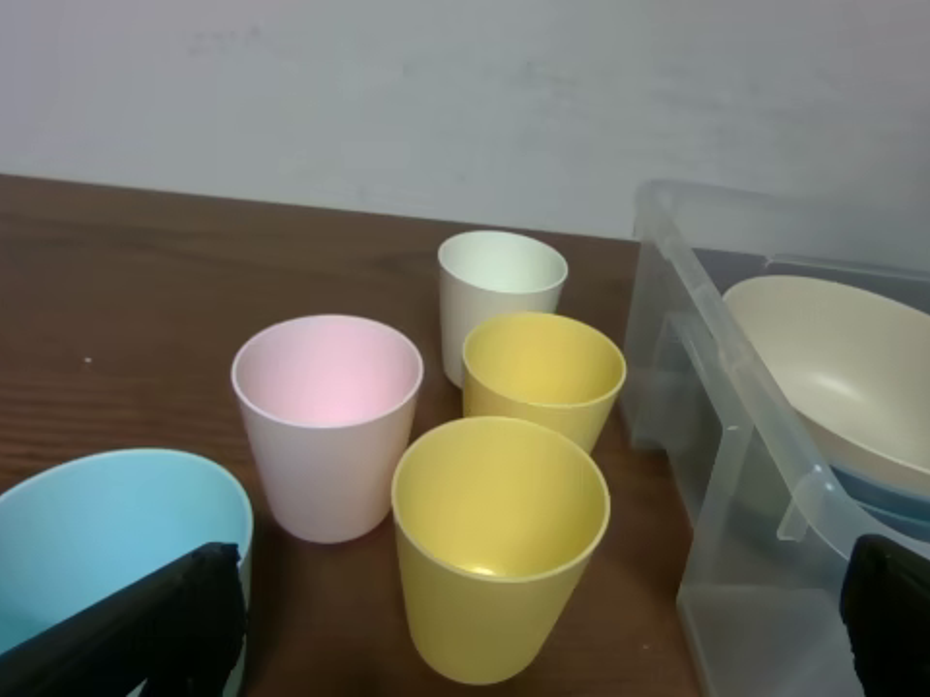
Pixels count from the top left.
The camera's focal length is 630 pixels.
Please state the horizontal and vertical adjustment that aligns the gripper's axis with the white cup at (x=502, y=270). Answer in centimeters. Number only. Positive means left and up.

[1.8, -5.5]

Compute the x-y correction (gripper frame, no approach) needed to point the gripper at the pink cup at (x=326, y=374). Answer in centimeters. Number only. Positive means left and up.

[9.6, -6.8]

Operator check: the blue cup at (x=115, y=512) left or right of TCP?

left

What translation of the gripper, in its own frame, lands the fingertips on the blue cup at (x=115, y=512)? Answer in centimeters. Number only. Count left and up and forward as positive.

[13.9, -6.8, 9.2]

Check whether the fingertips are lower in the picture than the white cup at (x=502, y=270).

yes

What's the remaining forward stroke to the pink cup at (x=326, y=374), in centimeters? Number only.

18.9

